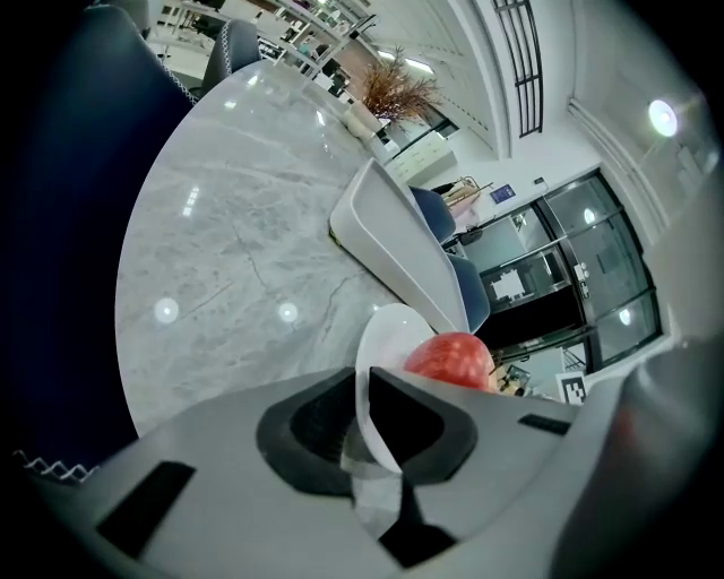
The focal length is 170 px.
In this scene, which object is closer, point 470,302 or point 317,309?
point 317,309

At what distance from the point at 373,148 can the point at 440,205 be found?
516 mm

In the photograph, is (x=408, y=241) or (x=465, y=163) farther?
(x=465, y=163)

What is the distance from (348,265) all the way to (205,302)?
12.3 cm

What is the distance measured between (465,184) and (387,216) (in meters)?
3.379

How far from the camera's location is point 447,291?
387mm

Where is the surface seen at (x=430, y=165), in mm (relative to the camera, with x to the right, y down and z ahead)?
(1465, -2550, 2995)

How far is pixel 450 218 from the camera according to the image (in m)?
0.814

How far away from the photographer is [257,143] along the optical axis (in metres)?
0.129

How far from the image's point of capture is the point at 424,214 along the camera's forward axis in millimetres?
835

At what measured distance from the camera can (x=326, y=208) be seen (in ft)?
0.571

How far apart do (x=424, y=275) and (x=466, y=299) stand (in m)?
0.520

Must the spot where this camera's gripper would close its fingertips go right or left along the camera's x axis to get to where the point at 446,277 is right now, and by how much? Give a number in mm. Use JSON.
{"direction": "right", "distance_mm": 218}

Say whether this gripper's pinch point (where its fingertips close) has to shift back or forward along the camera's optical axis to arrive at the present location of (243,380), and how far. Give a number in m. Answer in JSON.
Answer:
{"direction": "back", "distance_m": 0.037}

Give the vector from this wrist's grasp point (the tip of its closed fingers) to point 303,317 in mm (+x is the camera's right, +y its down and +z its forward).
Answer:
(-46, -33, 2)

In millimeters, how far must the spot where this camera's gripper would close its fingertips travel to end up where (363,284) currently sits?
86

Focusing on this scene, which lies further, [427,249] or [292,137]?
[427,249]

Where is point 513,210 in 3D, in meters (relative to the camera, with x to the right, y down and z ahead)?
(3.032, -1.523, 2.566)

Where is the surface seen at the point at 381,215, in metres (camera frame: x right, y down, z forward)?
(0.032, -0.109, 0.247)

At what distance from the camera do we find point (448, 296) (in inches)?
14.90

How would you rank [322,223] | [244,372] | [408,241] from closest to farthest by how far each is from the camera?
[244,372] → [322,223] → [408,241]

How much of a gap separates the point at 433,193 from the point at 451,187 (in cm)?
260.9

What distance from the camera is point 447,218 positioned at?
81.3cm

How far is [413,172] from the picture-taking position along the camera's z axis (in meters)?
3.228

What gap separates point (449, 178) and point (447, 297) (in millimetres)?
4042

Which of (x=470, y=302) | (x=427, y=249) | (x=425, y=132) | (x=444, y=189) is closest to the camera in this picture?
(x=427, y=249)

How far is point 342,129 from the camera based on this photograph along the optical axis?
348 millimetres
